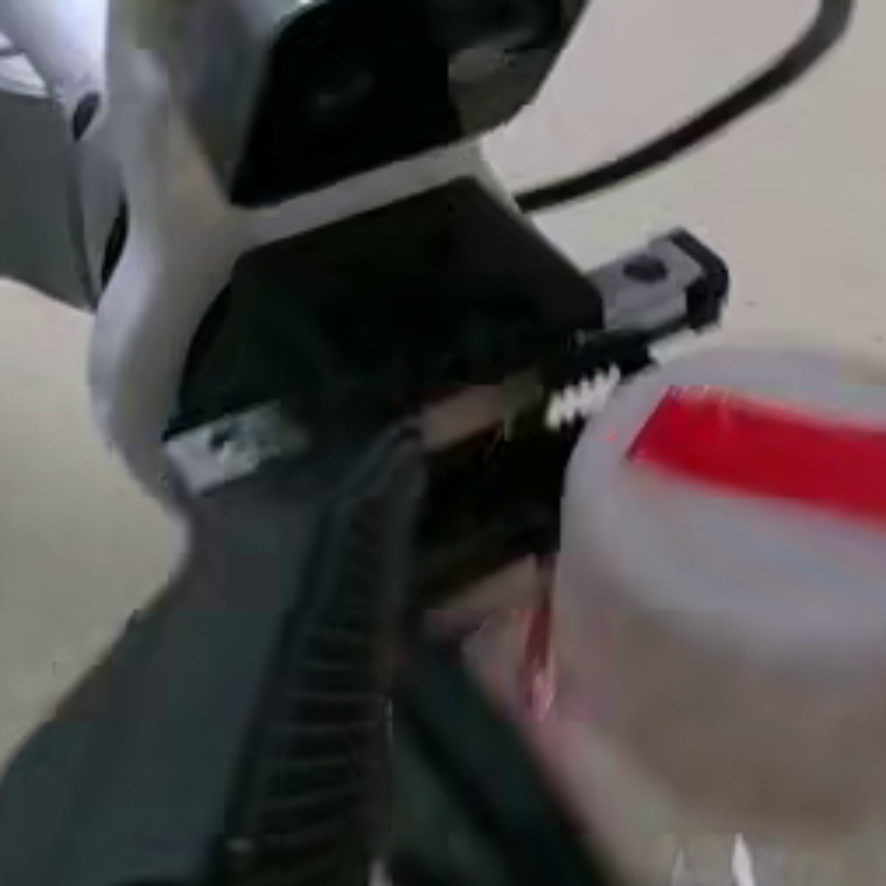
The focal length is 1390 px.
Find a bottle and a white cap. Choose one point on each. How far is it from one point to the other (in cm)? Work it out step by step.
Bottle: pixel (775, 730), depth: about 10.3 cm
White cap: pixel (793, 660), depth: about 10.1 cm
Offset across the image: about 0.6 cm
Depth offset = 10.3 - 10.1 = 0.2 cm
Total distance = sqrt(offset across the image^2 + depth offset^2) = sqrt(0.6^2 + 0.2^2) = 0.6 cm
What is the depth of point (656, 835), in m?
0.12
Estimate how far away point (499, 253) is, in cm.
16.9
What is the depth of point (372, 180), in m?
0.17
